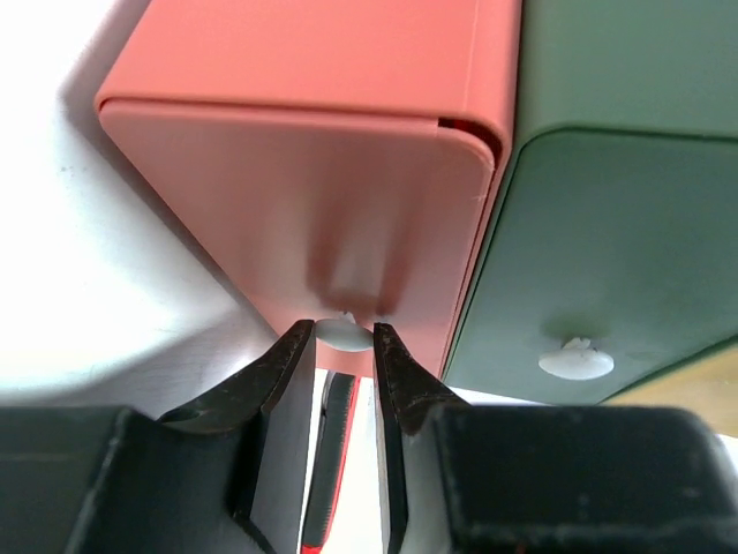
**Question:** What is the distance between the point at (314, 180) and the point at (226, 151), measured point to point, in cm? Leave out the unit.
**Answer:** 1.6

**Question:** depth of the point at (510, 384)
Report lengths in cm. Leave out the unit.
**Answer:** 20.0

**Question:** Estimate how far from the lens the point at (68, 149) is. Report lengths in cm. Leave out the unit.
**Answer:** 8.1

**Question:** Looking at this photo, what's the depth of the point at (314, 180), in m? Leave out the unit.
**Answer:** 0.084

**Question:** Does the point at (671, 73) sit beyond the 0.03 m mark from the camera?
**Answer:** Yes.

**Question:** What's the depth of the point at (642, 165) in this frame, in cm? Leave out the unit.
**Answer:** 6.8

